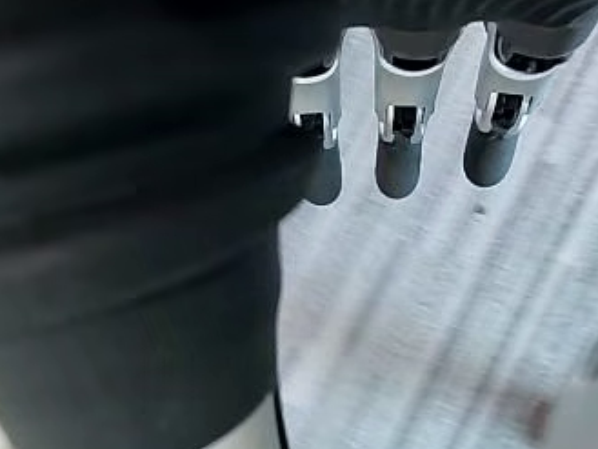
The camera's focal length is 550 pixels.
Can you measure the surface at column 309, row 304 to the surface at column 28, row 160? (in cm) 59.9cm.
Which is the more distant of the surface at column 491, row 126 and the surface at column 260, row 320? The surface at column 491, row 126.
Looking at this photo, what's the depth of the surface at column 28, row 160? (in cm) 5.0cm.
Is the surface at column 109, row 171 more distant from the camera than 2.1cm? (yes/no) Yes.
